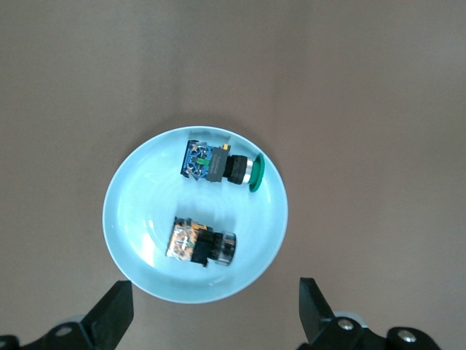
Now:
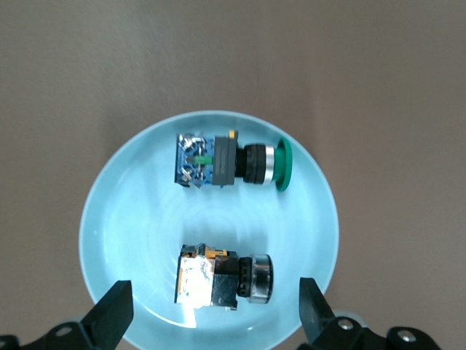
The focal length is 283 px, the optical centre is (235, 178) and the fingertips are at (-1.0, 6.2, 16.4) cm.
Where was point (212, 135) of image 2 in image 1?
[212, 145]
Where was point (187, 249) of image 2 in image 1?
[178, 220]
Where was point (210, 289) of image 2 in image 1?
[191, 250]
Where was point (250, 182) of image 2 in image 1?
[232, 182]
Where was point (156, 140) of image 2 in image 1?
[170, 139]
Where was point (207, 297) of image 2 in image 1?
[188, 255]
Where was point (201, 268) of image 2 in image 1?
[187, 235]
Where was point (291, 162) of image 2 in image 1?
[263, 173]
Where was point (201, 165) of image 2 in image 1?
[200, 165]
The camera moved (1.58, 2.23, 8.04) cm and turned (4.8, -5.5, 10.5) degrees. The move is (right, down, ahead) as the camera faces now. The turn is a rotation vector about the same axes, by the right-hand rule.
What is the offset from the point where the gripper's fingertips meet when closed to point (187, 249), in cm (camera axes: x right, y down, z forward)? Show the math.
Match in image 1: (178, 220)
Lens distortion: small
Without the rotation = (178, 220) rotated by (-4.8, 5.5, -10.5) degrees = (216, 251)
Parallax in x = 216 - 187 = 29 px
Pixels from centre = 216 - 235 = -19 px
Depth = (focal length * move right - pixels from centre * move ahead) / parallax = (283 * 1.58 - (-19) * 8.04) / 29 = (447.14 - (-152.76)) / 29 = 599.9 / 29 = 20.7 cm
Right of the camera = (x - centre x) * depth / focal length = (187 - 235) * 20.7 / 283 = -3.5 cm
Down from the camera = (y - centre y) * depth / focal length = (249 - 178) * 20.7 / 283 = 5.2 cm
From the fingertips = (right, down, depth) - fingertips = (-3.5, 5.2, 20.7) - (-1.0, 6.2, 16.4) = (-2.5, -1.0, 4.3) cm
Between the fingers? no
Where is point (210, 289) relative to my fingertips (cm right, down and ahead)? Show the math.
Match in image 1: (191, 250)
Lens distortion: small
Without the rotation = (191, 250) rotated by (-4.8, 5.5, -10.5) degrees = (234, 280)
Parallax in x = 234 - 210 = 24 px
Pixels from centre = 234 - 235 = -1 px
Depth = (focal length * move right - pixels from centre * move ahead) / parallax = (283 * 1.58 - (-1) * 8.04) / 24 = (447.14 - (-8.04)) / 24 = 455.18 / 24 = 19.0 cm
Right of the camera = (x - centre x) * depth / focal length = (210 - 235) * 19.0 / 283 = -1.7 cm
Down from the camera = (y - centre y) * depth / focal length = (289 - 178) * 19.0 / 283 = 7.5 cm
From the fingertips = (right, down, depth) - fingertips = (-1.7, 7.5, 19.0) - (-1.0, 6.2, 16.4) = (-0.7, 1.3, 2.6) cm
Between the fingers? no
